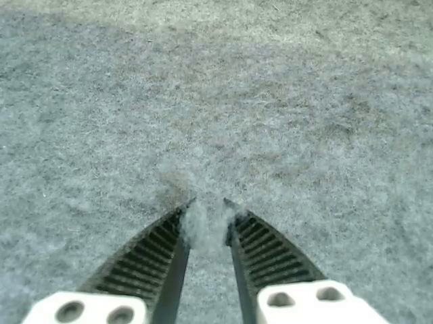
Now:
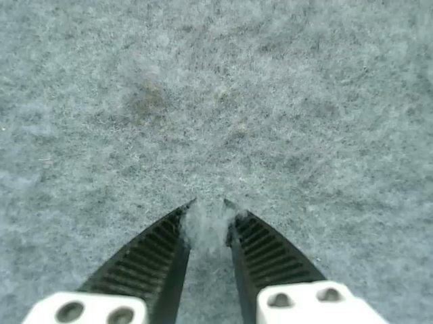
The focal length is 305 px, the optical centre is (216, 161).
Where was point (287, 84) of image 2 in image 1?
[292, 206]
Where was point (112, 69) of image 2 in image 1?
[152, 165]
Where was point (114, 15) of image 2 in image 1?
[163, 125]
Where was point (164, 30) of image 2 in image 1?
[201, 144]
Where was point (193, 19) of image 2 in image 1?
[224, 141]
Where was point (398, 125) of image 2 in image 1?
[378, 259]
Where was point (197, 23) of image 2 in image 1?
[227, 145]
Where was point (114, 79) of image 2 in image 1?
[151, 174]
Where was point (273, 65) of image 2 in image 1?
[282, 189]
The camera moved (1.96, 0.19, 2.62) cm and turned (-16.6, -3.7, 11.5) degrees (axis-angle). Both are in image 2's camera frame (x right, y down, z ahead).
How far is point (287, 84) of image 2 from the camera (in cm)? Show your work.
Match in image 1: (292, 206)
Lens distortion: small
With the camera's turn undone = (292, 206) rotated by (16.6, 3.7, -11.5) degrees = (313, 99)
Disparity in x = 313 - 287 = 26 px
Pixels from centre = 313 - 216 = 97 px
Depth = (focal length * move right - pixels from centre * move ahead) / disparity = (305 * 1.96 - 97 * 2.62) / 26 = (597.8 - 254.14) / 26 = 343.66 / 26 = 13.2 cm
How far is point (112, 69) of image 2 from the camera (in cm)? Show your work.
Match in image 1: (152, 165)
Lens distortion: small
With the camera's turn undone = (152, 165) rotated by (16.6, 3.7, -11.5) degrees = (164, 87)
Disparity in x = 164 - 112 = 52 px
Pixels from centre = 164 - 216 = -52 px
Depth = (focal length * move right - pixels from centre * move ahead) / disparity = (305 * 1.96 - (-52) * 2.62) / 52 = (597.8 - (-136.24)) / 52 = 734.04 / 52 = 14.1 cm
